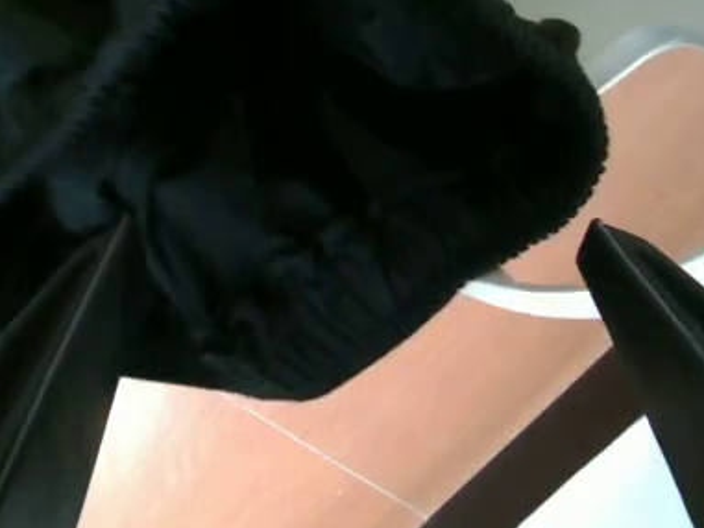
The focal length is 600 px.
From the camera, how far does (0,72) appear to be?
5.99 inches

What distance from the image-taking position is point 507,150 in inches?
6.36

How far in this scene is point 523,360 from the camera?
627 millimetres

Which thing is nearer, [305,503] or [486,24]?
[486,24]

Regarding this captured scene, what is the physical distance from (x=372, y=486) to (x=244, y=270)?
548mm

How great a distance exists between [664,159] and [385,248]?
487 millimetres

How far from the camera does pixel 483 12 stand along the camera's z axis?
0.14 meters

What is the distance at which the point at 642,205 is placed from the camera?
0.58 metres

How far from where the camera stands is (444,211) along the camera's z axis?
16.6 centimetres

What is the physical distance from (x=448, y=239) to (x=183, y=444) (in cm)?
52.2

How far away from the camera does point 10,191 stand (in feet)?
0.46

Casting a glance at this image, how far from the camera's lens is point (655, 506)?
1.686ft

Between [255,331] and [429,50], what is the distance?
0.09m

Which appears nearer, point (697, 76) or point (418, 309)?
point (418, 309)

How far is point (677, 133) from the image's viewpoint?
1.811 feet

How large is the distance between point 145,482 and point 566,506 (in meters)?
0.42

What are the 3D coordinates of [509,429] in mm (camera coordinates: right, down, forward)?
(170, 180, 659)

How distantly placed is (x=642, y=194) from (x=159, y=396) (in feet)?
1.64

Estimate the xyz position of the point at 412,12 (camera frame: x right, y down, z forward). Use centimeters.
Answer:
(1.5, -6.2, 14.9)

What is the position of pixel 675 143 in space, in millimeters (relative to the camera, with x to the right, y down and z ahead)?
(291, -109, 555)
